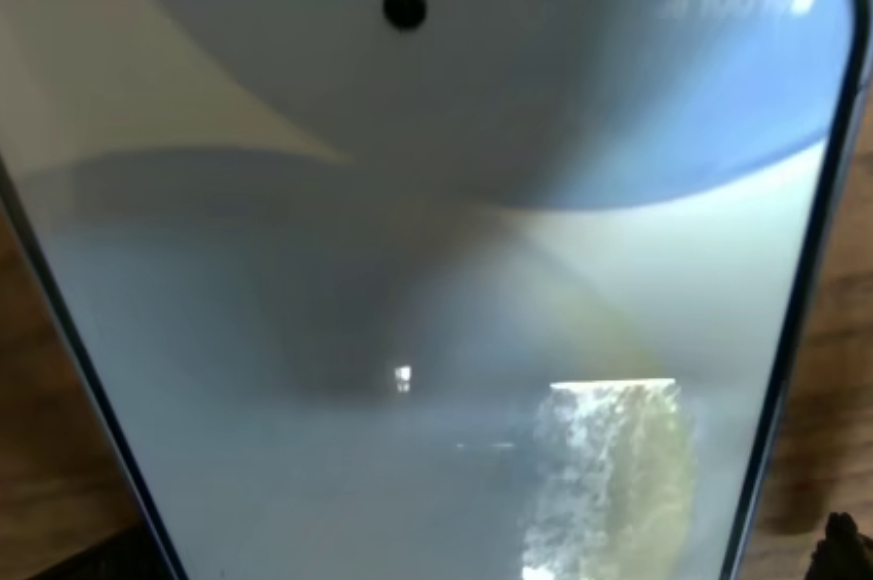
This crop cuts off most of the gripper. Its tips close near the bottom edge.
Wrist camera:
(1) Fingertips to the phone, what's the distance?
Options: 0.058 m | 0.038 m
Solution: 0.058 m
